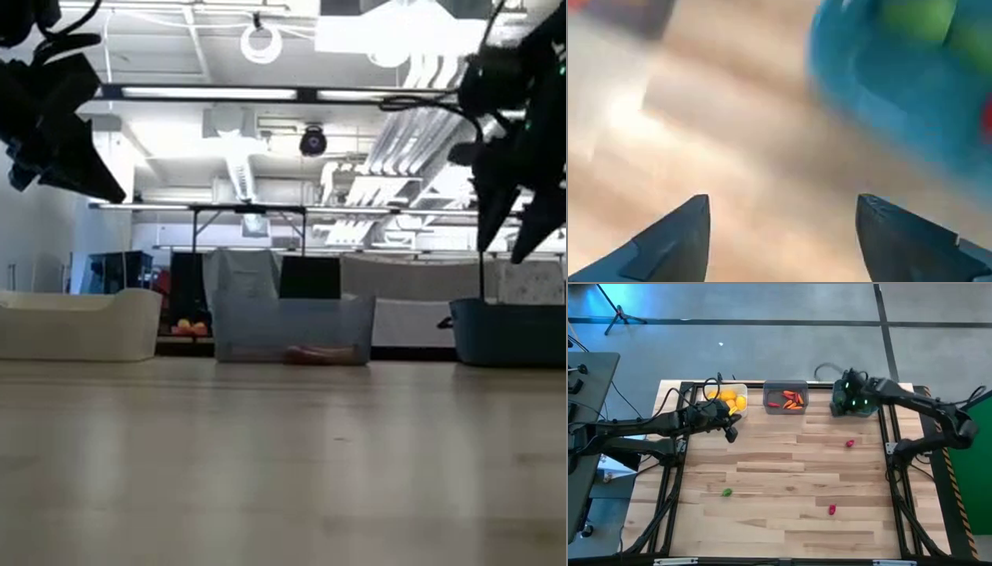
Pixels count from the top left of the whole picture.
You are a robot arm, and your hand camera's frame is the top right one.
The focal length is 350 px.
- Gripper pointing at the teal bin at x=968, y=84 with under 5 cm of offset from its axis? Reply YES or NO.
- NO
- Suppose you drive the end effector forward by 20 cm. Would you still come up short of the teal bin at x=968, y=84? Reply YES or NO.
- NO
